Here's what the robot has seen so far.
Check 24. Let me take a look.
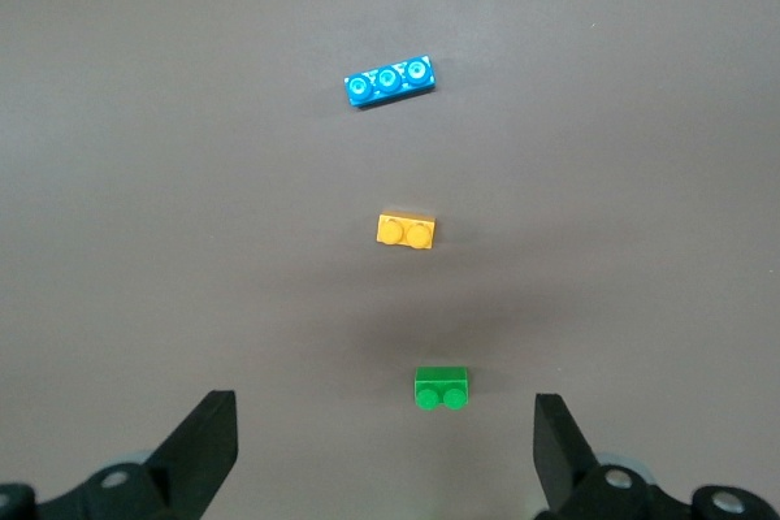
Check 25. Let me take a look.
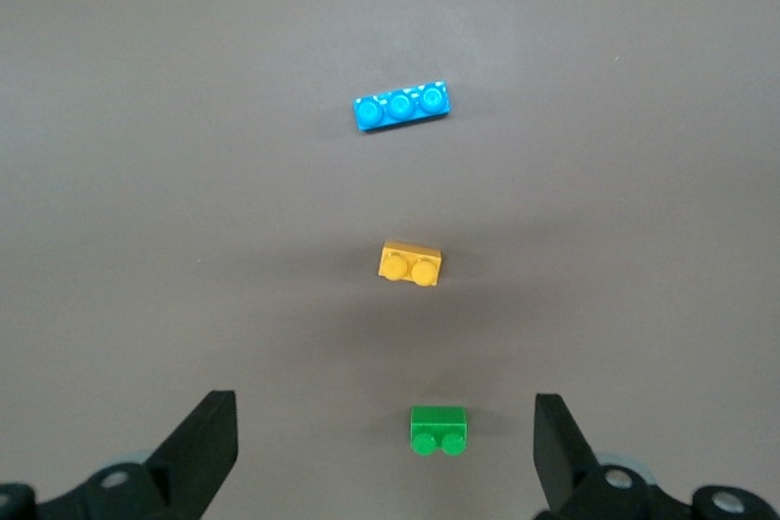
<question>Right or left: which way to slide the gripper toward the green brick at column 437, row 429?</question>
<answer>right</answer>
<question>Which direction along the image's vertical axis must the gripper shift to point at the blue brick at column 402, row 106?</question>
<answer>up</answer>
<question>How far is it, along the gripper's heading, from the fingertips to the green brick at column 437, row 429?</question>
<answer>38.0 cm</answer>
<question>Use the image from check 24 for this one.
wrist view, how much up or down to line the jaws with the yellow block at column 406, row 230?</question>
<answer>up: 0.8 cm</answer>
